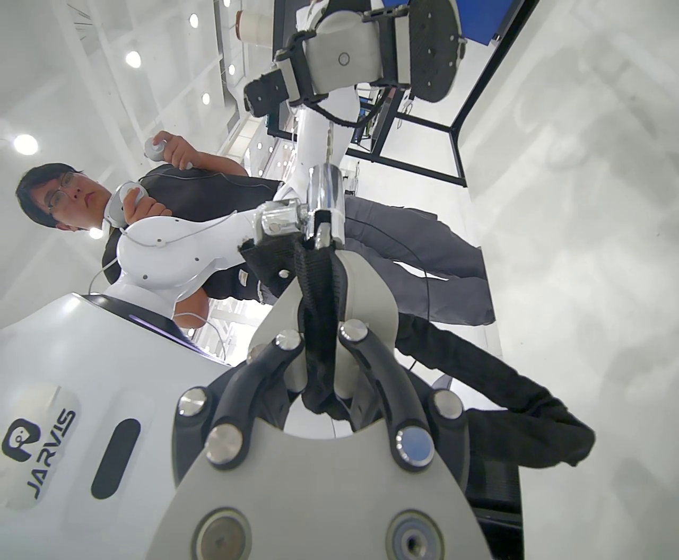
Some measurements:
- Determine the distance from point (x=140, y=57) to the lock at (x=325, y=195).
A) 899 cm
B) 500 cm
- B)
- Looking at this photo, what's the depth of the lock at (x=325, y=195)?
A) 2 cm
B) 6 cm
C) 12 cm
D) 3 cm
- C)
- Find the distance between point (x=455, y=271) and the camera.
A) 84 cm
B) 39 cm
- A)
- What distance separates point (x=400, y=430) from the camera?
A) 2 cm
B) 3 cm
C) 1 cm
D) 6 cm
- D)
- Give me the range from the camera to point (x=577, y=513).
A) 5 cm
B) 8 cm
C) 12 cm
D) 19 cm
- D)
